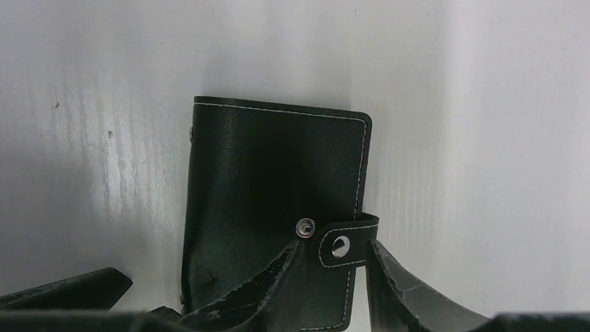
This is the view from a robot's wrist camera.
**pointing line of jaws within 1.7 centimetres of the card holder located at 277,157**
No.

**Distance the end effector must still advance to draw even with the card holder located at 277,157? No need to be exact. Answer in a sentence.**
In the pointing direction, the distance still to close between the jaws and the card holder located at 277,157 is 3 centimetres.

